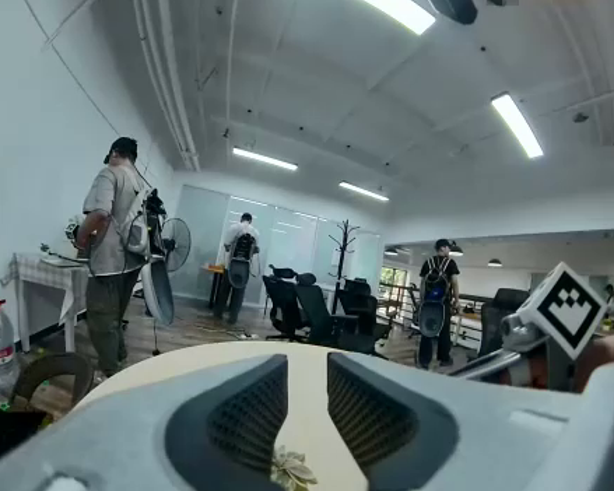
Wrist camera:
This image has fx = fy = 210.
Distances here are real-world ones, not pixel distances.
The point at <164, 167> and the point at <322, 74> sit about 3.20m from each other.
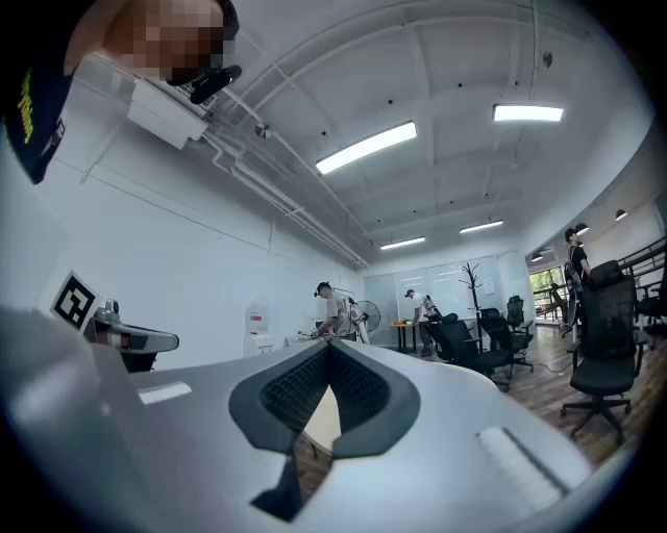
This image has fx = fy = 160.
The point at <421, 347> and the point at <372, 207> sit about 4.19m from each other.
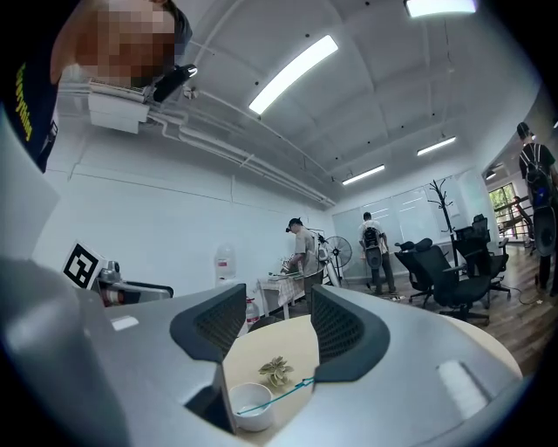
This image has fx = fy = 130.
The point at <247, 175> and the point at <233, 273> sit about 2.00m from each other.
